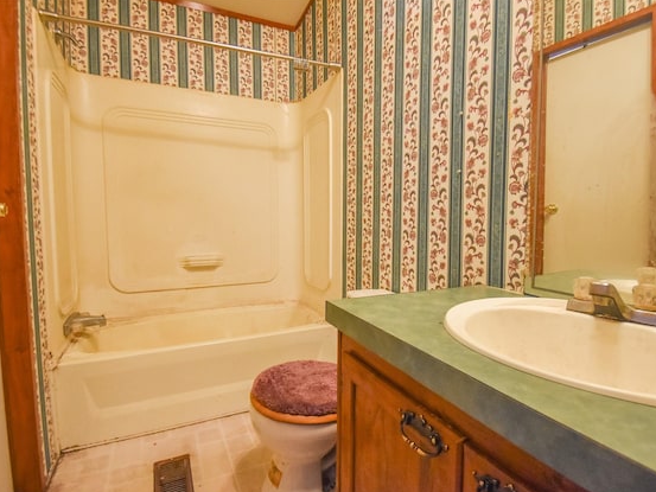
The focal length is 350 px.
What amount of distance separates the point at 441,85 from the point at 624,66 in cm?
54

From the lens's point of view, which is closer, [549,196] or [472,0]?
[549,196]

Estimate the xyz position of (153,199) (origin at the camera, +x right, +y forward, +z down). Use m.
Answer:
(-1.12, 2.26, -0.30)

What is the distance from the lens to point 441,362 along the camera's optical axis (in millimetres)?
520

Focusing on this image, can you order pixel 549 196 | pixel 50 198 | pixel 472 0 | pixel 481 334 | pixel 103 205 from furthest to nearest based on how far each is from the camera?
pixel 103 205 > pixel 50 198 > pixel 472 0 > pixel 549 196 > pixel 481 334

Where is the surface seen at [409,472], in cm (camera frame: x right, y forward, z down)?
(14, 61, 39)

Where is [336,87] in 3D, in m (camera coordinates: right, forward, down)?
(0.05, 1.97, -0.89)

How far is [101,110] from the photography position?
213 centimetres

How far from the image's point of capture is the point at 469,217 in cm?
114

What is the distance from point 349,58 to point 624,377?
1.76m

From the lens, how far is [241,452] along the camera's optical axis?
4.97ft

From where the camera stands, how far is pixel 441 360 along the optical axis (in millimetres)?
523

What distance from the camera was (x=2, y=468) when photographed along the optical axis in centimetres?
114

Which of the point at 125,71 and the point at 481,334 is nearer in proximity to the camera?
the point at 481,334

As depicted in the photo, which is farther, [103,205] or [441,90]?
[103,205]

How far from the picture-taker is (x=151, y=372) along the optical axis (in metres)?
1.64

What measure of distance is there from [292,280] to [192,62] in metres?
1.64

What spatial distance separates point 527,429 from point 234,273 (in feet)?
7.52

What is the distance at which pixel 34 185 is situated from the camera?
135cm

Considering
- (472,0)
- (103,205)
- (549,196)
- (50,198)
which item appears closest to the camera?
(549,196)

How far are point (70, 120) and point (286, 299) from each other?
68.2 inches

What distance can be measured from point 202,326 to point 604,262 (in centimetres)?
216

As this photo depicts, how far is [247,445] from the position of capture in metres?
1.56
